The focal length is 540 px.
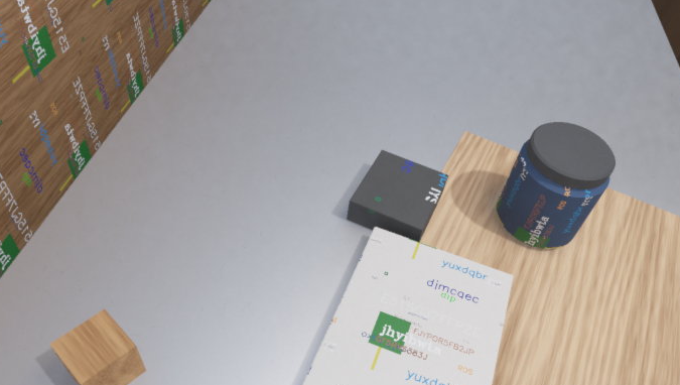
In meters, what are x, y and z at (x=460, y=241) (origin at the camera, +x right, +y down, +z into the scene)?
(0.118, 0.047, 0.517)

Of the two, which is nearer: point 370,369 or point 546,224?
point 370,369

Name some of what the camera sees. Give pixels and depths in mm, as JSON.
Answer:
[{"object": "jar", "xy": [554, 184], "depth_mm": 461}, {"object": "box", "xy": [397, 197], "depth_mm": 510}, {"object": "cube", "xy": [99, 357], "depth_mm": 369}, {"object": "book", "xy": [406, 352], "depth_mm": 412}]

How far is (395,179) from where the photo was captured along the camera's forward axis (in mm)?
525

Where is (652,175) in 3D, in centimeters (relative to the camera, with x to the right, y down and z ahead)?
(36.4, -1.9, 61.0)

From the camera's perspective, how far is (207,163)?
559mm

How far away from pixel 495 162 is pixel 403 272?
20.8 cm

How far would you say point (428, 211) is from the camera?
1.643 feet

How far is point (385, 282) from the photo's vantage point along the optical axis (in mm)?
455

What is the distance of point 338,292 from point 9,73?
0.444m

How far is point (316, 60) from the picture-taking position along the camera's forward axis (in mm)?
704

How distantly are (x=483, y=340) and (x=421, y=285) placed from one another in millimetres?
67

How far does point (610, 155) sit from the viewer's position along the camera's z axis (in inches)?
18.49

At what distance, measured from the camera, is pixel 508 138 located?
2.073ft

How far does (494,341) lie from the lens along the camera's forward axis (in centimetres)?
42.5

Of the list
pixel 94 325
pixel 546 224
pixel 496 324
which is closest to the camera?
pixel 94 325

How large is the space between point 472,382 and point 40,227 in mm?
392

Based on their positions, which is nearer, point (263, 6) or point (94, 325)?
point (94, 325)
